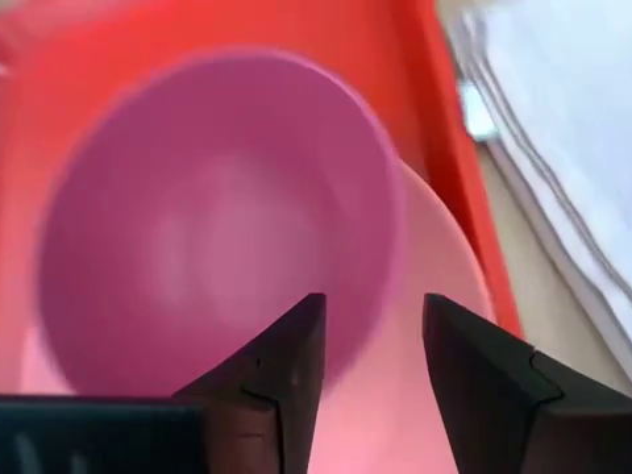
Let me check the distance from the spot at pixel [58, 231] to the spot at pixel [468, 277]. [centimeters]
Around 17.2 cm

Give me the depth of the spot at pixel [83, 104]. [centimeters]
Around 31.1 cm

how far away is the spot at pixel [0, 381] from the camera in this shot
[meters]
Around 0.268 m

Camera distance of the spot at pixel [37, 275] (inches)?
Around 6.7 in

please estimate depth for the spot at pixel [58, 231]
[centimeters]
Around 17.7 cm

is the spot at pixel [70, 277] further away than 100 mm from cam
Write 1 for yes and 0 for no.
1

